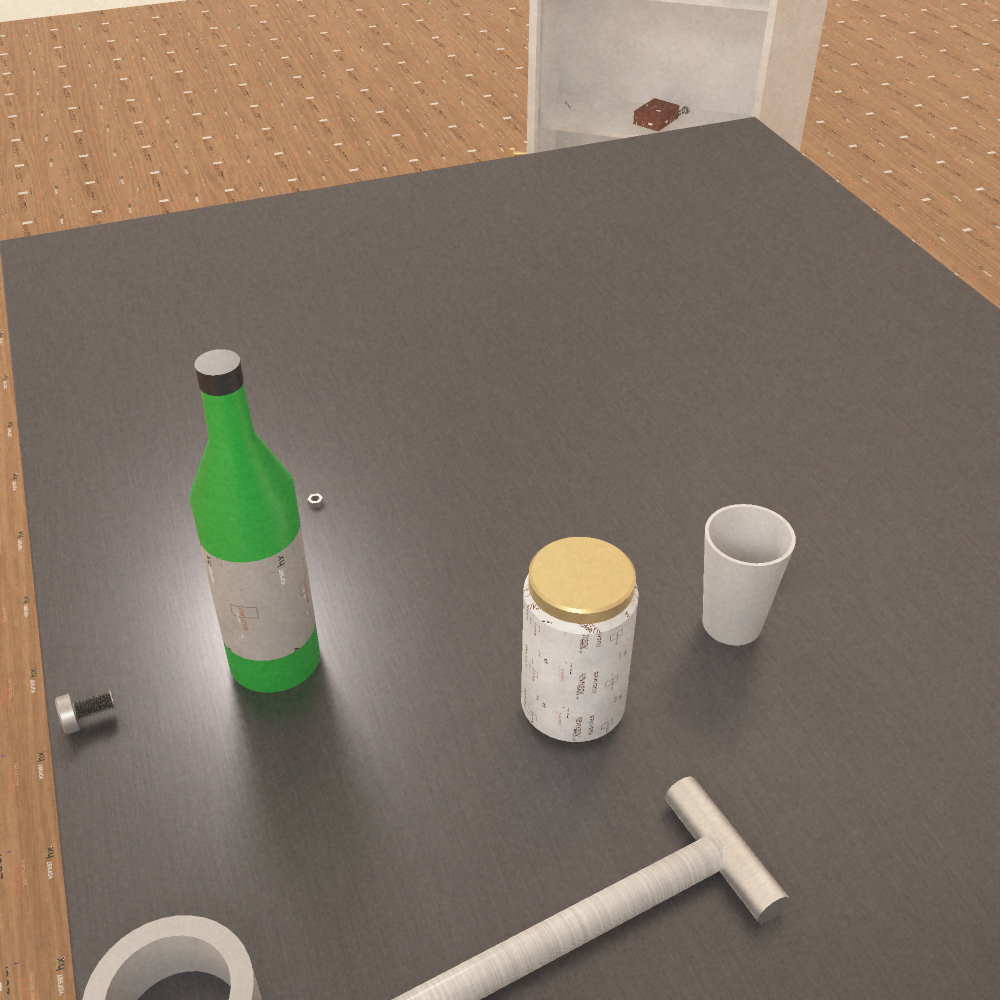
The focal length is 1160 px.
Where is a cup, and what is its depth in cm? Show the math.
Pixel: (737, 582)
Edges: (747, 643), (750, 505)
Apparent span = sqrt((750 - 747)^2 + (643 - 505)^2) = 138 px
True span: about 11.9 cm
Distance from the camera = focal length * true span / apparent span = 1160 * 11.9 / 138 = 100.0 cm
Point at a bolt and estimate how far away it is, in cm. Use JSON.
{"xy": [80, 709], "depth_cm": 90.8}
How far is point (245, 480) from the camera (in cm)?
81.2
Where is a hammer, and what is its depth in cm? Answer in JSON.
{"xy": [622, 902], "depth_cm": 78.2}
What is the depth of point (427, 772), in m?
0.888
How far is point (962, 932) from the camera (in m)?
0.792
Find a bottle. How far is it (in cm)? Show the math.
Pixel: (251, 539)
Edges: (197, 532), (297, 508)
Apparent span = sqrt((297 - 197)^2 + (532 - 508)^2) = 103 px
True span: about 7.4 cm
Distance from the camera = focal length * true span / apparent span = 1160 * 7.4 / 103 = 83.3 cm
